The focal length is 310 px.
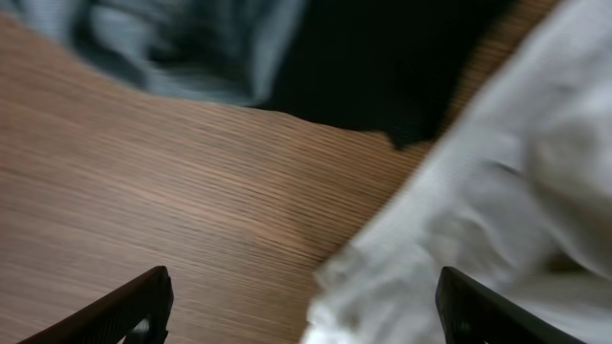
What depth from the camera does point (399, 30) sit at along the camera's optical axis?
107 millimetres

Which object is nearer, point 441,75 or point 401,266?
point 441,75

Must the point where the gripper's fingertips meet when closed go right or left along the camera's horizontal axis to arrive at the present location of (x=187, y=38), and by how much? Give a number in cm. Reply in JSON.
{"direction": "left", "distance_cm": 3.8}

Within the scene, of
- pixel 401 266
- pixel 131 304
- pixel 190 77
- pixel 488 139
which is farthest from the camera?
pixel 401 266

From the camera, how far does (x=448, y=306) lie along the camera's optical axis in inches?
3.49

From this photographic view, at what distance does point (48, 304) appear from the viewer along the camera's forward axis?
217 millimetres

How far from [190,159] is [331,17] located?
0.106 metres

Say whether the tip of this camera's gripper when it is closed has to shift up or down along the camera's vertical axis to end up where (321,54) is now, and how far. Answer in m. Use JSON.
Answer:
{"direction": "up", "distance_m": 0.078}

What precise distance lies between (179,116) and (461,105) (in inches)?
5.59

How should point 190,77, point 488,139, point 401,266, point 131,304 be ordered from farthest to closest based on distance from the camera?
point 401,266, point 488,139, point 190,77, point 131,304

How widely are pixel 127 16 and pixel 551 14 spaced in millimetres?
166

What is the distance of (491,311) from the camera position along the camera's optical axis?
69mm

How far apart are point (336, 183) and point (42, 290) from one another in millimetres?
217

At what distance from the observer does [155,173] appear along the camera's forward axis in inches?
6.88

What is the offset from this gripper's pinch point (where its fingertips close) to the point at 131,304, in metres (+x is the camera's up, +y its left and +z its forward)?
(0.002, 0.041, -0.021)

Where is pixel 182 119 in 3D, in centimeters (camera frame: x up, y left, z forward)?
(2.8, 6.5, 16.3)

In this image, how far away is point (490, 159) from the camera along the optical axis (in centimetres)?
15.7

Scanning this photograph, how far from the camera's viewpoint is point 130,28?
0.296 ft

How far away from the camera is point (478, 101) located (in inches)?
5.83

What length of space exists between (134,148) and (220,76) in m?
0.087

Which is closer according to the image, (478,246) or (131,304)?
(131,304)

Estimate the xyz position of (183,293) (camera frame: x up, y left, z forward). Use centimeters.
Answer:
(-8.0, 8.1, 20.3)

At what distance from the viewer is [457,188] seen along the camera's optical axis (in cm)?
16.3

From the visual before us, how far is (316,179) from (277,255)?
0.055m

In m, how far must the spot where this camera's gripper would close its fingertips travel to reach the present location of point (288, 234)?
0.087

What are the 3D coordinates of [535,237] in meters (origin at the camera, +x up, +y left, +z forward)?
(-0.034, -0.120, 0.162)

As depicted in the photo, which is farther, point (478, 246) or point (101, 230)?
point (101, 230)
